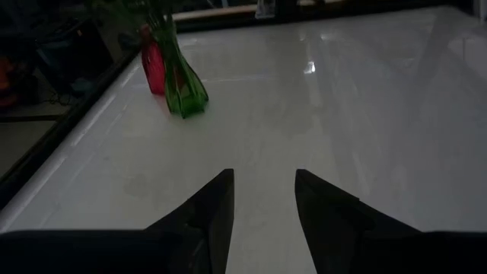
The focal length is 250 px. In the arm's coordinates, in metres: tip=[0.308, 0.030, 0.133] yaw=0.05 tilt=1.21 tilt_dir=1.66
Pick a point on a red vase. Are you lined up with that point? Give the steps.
Red vase: at (153, 68)
Where the gripper would land if lowered vertically: below the image
Offset right in the image ≈ -0.167 m
Offset up in the image ≈ 0.304 m
Image right, in the arm's axes = (cos(yaw), sin(yaw)) = (cos(0.05), sin(0.05)) = (0.999, 0.050)
Image up, in the arm's axes = (-sin(yaw), cos(yaw)) = (-0.050, 0.999)
Move = offset right × image right + offset up × image up = -0.167 × (0.999, 0.050) + 0.304 × (-0.050, 0.999) = (-0.182, 0.295) m
Goal = tip + move = (0.308, 0.030) + (-0.182, 0.295) = (0.126, 0.325) m
Distance to move = √((-0.182)² + 0.295²) = 0.347 m
Lined up (within 0.02 m)? 0.347 ≥ 0.02, so no
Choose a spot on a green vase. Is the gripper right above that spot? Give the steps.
Green vase: at (184, 90)
Where the gripper would land if lowered vertically: below the image
Offset right in the image ≈ -0.108 m
Offset up in the image ≈ 0.245 m
Image right, in the arm's axes = (cos(yaw), sin(yaw)) = (cos(0.05), sin(0.05)) = (0.999, 0.050)
Image up, in the arm's axes = (-sin(yaw), cos(yaw)) = (-0.050, 0.999)
Move = offset right × image right + offset up × image up = -0.108 × (0.999, 0.050) + 0.245 × (-0.050, 0.999) = (-0.120, 0.239) m
Goal = tip + move = (0.308, 0.030) + (-0.120, 0.239) = (0.188, 0.269) m
Distance to move = √((-0.120)² + 0.239²) = 0.267 m
Lined up (within 0.02 m)? 0.267 ≥ 0.02, so no
